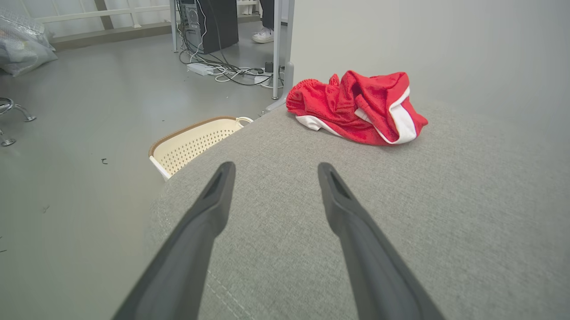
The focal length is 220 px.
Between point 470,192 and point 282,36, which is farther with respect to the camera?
point 282,36

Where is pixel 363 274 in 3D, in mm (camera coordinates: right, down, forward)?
(23, 34, 62)

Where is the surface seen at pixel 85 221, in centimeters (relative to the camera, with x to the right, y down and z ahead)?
(-63.3, 21.5, 67.1)

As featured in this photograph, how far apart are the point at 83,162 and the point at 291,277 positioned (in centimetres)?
111.0

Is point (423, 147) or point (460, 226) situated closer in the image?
point (460, 226)

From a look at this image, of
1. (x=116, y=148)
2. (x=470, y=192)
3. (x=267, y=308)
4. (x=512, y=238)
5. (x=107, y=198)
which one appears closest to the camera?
(x=267, y=308)

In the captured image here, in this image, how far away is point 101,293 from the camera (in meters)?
0.504

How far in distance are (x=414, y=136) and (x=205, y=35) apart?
190.9 cm

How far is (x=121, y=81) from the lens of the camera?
4.975 ft

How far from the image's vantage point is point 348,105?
0.930 feet

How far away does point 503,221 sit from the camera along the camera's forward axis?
19.3cm

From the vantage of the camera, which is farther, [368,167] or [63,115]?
[63,115]

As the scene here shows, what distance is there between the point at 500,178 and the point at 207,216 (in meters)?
0.315

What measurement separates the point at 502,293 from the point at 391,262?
0.174m

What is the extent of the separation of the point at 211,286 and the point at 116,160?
3.224 feet

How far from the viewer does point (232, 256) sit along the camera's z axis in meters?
0.184

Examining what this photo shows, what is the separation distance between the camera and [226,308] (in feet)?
0.520

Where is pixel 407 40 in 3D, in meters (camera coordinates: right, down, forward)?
(0.378, -0.349, 0.656)

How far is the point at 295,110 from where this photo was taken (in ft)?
1.098

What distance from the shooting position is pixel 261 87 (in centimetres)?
137.0

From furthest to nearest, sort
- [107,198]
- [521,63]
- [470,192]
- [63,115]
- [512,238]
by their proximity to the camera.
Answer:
[63,115] → [107,198] → [521,63] → [470,192] → [512,238]

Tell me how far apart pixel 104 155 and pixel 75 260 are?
0.493 meters

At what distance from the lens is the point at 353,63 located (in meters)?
0.806
